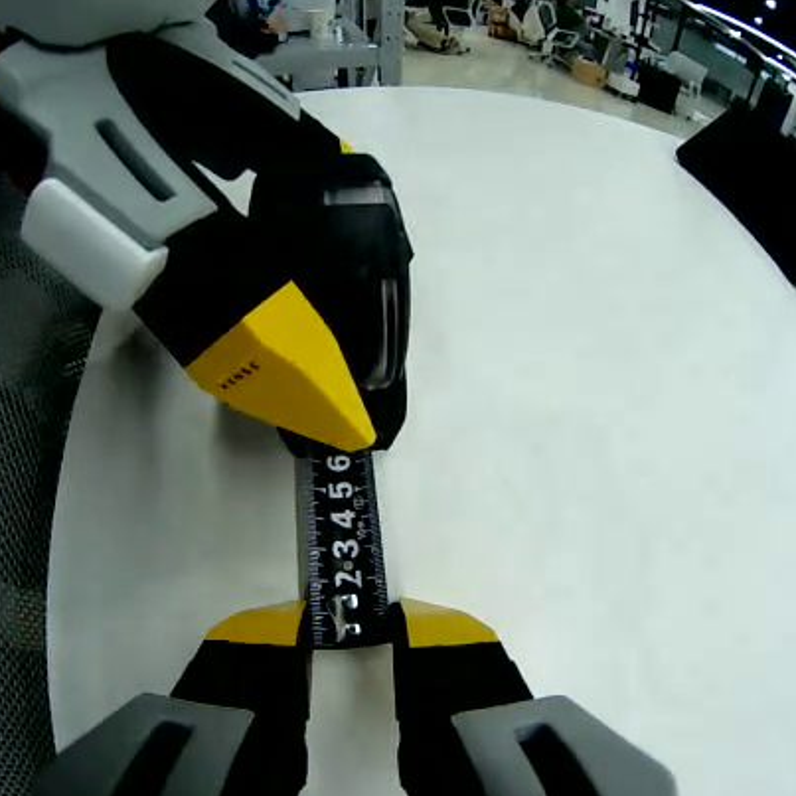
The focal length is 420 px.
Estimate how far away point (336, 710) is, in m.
0.110
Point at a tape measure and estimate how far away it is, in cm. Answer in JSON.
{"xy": [348, 597], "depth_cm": 11.8}
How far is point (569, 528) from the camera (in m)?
0.137
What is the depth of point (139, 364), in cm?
18.3
